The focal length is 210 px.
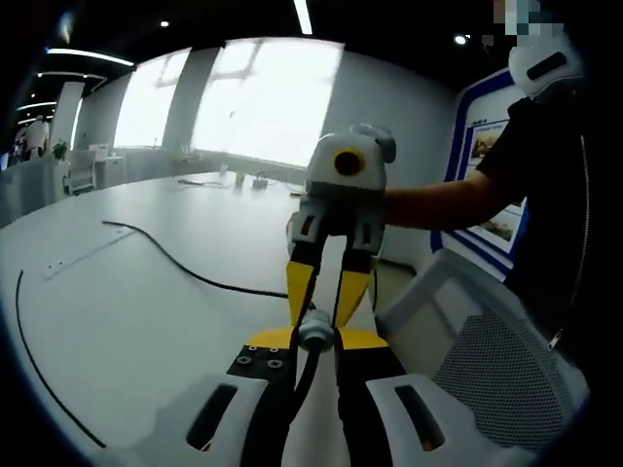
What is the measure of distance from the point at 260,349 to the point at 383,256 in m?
2.672

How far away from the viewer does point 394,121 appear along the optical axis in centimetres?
201.6

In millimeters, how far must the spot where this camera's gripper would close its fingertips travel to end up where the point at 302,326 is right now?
12

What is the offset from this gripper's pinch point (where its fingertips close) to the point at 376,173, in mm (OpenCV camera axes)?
(54, -116, 64)

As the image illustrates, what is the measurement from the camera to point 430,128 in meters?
1.970

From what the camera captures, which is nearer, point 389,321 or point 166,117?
point 389,321

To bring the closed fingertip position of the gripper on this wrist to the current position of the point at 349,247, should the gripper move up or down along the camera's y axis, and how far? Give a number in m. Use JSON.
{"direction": "up", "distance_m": 0.048}

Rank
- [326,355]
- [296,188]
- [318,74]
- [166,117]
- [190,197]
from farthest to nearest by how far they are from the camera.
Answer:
1. [166,117]
2. [318,74]
3. [296,188]
4. [190,197]
5. [326,355]

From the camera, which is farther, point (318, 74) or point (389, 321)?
point (318, 74)

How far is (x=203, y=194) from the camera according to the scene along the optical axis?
855 millimetres

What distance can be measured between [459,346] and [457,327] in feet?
0.095

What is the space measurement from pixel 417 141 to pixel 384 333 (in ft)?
7.936

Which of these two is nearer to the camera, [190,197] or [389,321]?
[389,321]

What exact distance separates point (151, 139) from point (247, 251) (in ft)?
11.809

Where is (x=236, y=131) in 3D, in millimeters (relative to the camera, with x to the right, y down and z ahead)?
(-1013, -1328, 2277)

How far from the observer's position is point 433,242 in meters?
2.149

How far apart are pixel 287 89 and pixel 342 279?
2.662 meters

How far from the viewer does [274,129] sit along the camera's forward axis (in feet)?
7.341

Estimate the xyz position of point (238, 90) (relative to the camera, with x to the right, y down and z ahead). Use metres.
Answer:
(-1.015, -1.904, 2.096)

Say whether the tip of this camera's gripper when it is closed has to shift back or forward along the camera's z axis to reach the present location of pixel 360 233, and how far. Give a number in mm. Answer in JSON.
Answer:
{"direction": "forward", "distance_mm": 66}

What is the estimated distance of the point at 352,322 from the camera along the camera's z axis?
1.015ft

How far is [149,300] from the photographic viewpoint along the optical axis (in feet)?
0.727

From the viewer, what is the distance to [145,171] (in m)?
2.344

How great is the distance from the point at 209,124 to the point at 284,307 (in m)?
2.906

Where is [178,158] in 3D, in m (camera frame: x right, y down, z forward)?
(-1.810, -1.023, 2.165)

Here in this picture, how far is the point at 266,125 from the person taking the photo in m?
2.227

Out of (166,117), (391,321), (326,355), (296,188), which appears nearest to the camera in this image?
(326,355)
